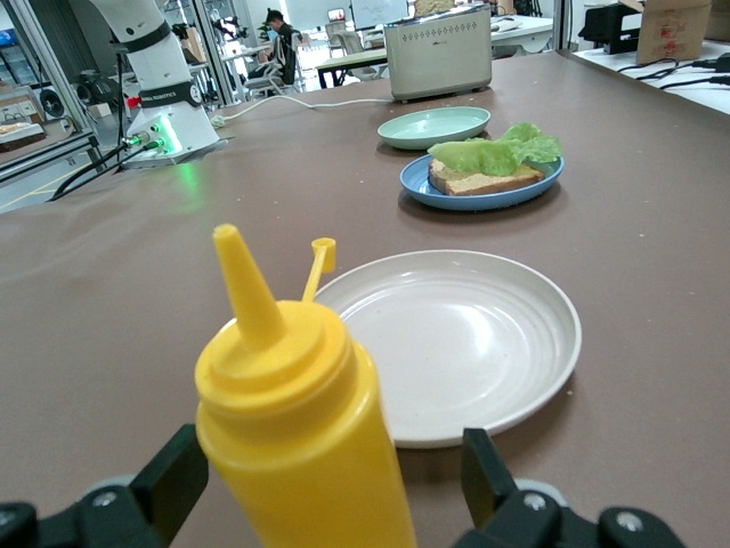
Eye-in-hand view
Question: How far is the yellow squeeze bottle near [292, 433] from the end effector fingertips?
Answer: 74 mm

